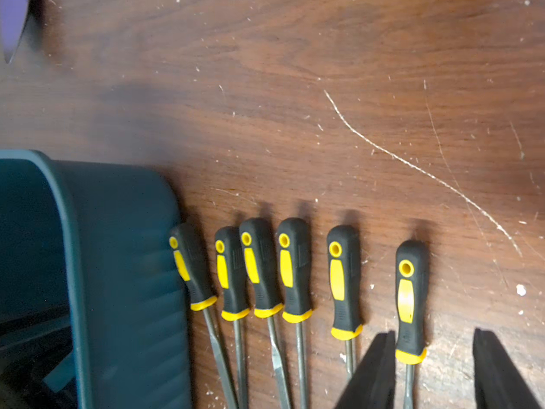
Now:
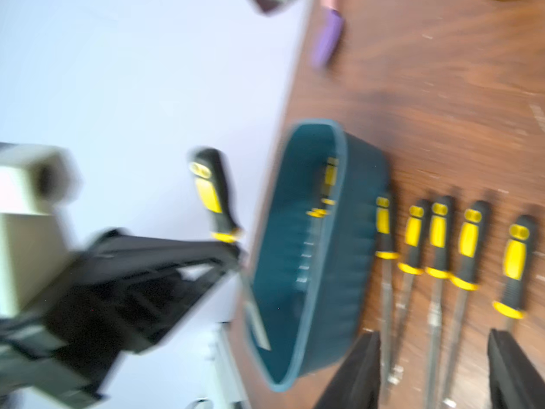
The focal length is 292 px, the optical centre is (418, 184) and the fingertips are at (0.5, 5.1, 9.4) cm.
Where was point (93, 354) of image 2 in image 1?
out of view
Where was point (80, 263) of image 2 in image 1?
out of view
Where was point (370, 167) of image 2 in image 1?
[134, 203]
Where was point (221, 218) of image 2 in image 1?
out of view
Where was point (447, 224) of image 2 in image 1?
[257, 255]
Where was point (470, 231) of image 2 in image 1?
[285, 258]
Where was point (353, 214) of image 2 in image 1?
[126, 273]
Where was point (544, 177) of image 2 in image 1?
[352, 177]
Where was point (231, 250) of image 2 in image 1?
out of view
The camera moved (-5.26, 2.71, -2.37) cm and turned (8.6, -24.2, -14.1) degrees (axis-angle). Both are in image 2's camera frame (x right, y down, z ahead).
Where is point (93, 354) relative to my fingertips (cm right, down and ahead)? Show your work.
Match in image 1: out of view, so can't triangulate
Estimated depth ≈ 17.8 cm
Right of the camera ≈ -20.0 cm
Down from the camera ≈ 9.7 cm
Offset = (right, down, depth) - fingertips = (-20.0, 9.7, 17.8) - (0.5, 5.1, 9.4) = (-20.5, 4.6, 8.4) cm
Between the fingers? no
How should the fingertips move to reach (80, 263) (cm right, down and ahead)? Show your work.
Match in image 1: out of view, so can't triangulate
Estimated depth ≈ 18.9 cm
Right of the camera ≈ -22.0 cm
Down from the camera ≈ 4.8 cm
Offset = (right, down, depth) - fingertips = (-22.0, 4.8, 18.9) - (0.5, 5.1, 9.4) = (-22.5, -0.3, 9.5) cm
Between the fingers? no
